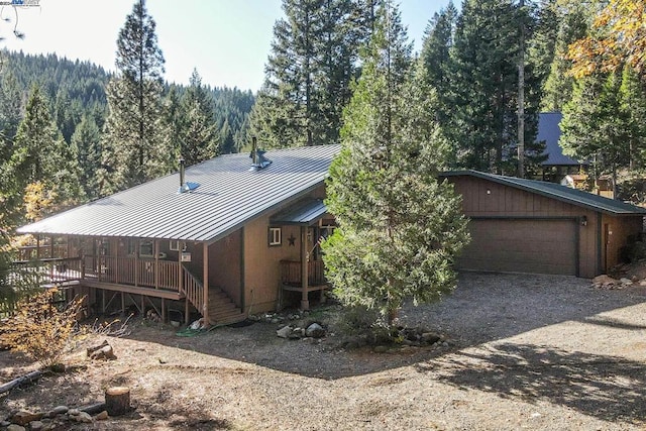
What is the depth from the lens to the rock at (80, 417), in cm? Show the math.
Edges: (68, 415), (92, 418)
True size across the line of sight ≈ 31.4 cm
Apparent size = √((92 − 68)² + (418 − 415)²) = 24 px
Focal length ≈ 500 px
Distance from the camera = focal length × true size / apparent size = 500 × 31.4 / 24 = 654.2 cm
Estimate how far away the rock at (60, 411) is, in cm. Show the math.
Edges: (48, 414), (69, 408)
True size across the line of sight ≈ 29.8 cm
Apparent size = √((69 − 48)² + (414 − 408)²) = 22 px
Distance from the camera = focal length × true size / apparent size = 500 × 29.8 / 22 = 677.3 cm
